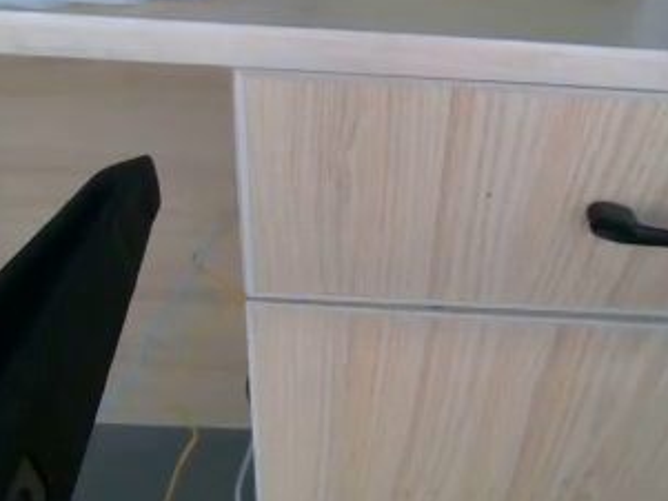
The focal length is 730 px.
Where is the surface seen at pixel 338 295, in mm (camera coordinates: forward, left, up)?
(363, -4, -23)

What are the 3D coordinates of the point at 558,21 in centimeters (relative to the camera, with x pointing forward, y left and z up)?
(28.2, -9.2, 9.3)

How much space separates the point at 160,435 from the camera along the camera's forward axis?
1151 mm

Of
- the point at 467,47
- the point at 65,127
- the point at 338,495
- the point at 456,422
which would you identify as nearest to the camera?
the point at 467,47

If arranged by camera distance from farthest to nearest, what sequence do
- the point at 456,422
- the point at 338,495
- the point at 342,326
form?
the point at 338,495
the point at 456,422
the point at 342,326

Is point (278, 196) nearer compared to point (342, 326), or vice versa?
point (278, 196)

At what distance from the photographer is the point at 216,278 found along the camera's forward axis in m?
0.96

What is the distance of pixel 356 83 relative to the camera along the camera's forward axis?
0.28 meters

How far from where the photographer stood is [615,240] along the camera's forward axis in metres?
0.32

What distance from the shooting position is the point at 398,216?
32.6 cm

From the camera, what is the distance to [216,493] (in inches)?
43.08

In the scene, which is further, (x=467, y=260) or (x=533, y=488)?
(x=533, y=488)

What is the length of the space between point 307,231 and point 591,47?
5.80 inches

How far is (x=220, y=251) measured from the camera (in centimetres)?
93.3

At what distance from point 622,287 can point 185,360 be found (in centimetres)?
80.2

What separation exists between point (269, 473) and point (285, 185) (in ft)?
0.74

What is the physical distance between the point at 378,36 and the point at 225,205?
0.64 meters

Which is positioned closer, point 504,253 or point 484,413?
point 504,253

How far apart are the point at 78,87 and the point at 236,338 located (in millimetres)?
400

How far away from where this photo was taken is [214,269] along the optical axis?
0.95 metres

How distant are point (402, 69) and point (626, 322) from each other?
7.68 inches

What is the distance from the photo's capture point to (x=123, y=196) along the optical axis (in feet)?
0.39

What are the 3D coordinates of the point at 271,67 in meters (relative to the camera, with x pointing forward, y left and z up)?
(0.274, 0.022, 0.070)
